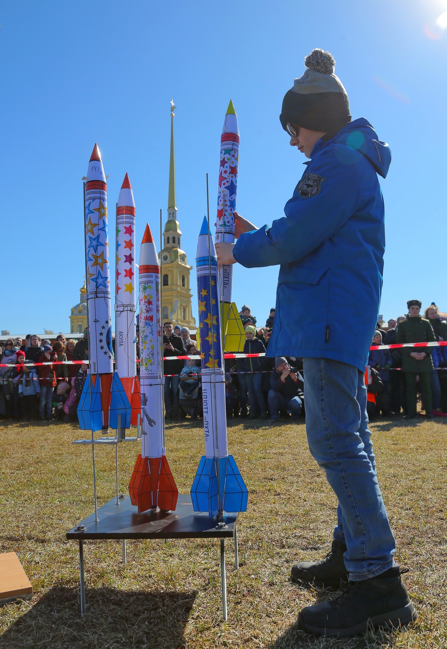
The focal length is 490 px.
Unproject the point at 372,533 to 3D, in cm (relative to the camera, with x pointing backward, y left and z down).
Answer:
(-230, -70, 98)

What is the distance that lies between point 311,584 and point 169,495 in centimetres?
101

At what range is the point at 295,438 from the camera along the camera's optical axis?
7883 millimetres

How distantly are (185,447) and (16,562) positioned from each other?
443 cm

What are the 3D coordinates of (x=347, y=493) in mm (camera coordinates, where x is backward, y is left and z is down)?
(-2330, -591, 806)

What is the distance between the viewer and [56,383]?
1166 cm

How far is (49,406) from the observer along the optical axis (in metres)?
11.6

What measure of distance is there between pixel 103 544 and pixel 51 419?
28.1 feet

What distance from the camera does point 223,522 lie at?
2.82 metres

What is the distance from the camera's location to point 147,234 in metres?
3.57

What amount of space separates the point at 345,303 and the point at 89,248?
6.62ft

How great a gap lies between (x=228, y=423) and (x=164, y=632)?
7559 mm

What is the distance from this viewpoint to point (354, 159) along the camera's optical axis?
239cm

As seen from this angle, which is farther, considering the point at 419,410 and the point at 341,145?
the point at 419,410

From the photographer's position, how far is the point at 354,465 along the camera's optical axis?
2.33m

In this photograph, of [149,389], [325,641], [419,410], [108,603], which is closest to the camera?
[325,641]

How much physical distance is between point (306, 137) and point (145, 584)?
279 cm

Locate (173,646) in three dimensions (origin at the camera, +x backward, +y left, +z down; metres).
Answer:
(-2.34, 0.24, 1.54)

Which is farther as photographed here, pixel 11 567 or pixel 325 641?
pixel 11 567

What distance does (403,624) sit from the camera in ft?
7.77

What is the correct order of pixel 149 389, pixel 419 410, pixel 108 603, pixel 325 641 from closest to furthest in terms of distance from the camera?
pixel 325 641, pixel 108 603, pixel 149 389, pixel 419 410

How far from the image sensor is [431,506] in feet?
13.8
